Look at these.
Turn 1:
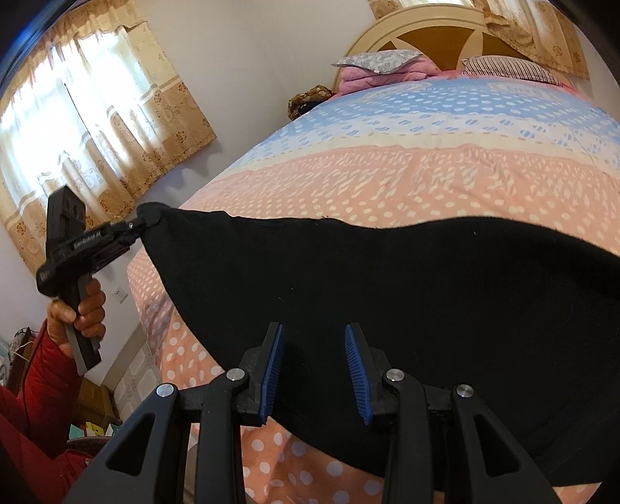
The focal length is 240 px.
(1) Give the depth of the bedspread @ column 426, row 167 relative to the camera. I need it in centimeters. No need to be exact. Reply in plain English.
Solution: It's 26 cm away.
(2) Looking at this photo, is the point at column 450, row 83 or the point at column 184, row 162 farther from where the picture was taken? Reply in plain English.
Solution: The point at column 184, row 162 is further away.
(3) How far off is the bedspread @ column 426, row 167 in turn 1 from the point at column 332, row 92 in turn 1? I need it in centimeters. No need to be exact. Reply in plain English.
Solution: About 186 cm apart.
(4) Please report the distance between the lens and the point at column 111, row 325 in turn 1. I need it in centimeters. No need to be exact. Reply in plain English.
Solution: I'd estimate 108 cm.
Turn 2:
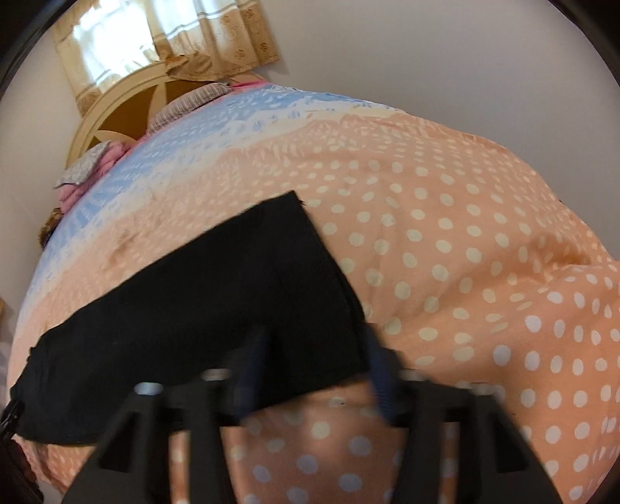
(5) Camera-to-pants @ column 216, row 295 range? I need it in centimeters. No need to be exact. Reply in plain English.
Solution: Approximately 14 cm.
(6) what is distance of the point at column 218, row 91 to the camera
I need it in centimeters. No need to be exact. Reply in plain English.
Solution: Its depth is about 108 cm.
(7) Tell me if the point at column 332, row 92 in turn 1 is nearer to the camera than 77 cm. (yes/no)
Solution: No.
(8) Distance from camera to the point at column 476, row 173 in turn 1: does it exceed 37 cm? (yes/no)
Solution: No.
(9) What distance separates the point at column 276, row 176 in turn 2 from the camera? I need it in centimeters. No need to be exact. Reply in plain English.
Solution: I'd estimate 23 cm.
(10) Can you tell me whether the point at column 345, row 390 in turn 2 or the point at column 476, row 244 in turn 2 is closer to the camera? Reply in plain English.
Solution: The point at column 345, row 390 in turn 2 is nearer.
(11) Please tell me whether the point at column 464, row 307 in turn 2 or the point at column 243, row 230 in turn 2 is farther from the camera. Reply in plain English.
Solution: Farther: the point at column 243, row 230 in turn 2
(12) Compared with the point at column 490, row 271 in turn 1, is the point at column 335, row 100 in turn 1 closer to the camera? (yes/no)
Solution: No.
